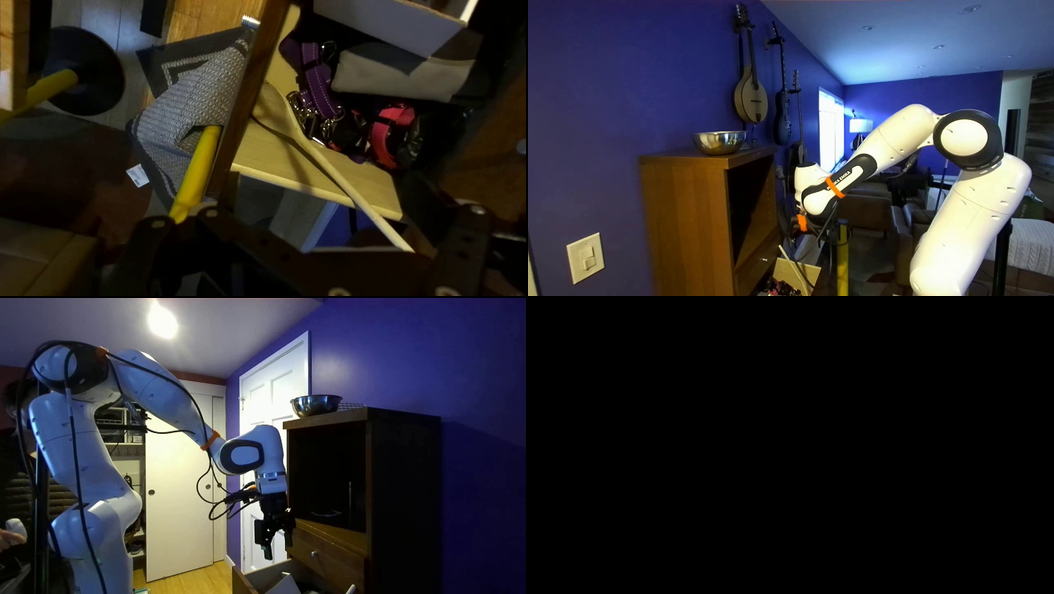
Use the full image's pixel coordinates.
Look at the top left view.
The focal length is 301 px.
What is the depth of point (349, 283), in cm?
7.5
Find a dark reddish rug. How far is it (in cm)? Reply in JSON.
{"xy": [70, 160], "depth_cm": 139.5}
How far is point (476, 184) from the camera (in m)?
0.274
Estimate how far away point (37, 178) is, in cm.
143.7
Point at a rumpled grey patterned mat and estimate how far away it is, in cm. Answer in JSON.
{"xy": [197, 86], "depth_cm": 108.3}
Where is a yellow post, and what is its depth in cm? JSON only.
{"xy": [52, 86], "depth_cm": 102.8}
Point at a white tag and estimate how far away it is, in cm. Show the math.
Pixel: (138, 176)
Endpoints: (133, 167), (143, 186)
Size in pixels = √((143 − 133)² + (186 − 167)²) = 21 px
Real size ≈ 10.3 cm
Depth = focal length × real size ÷ size in pixels = 301 × 10.3 ÷ 21 = 147.6 cm
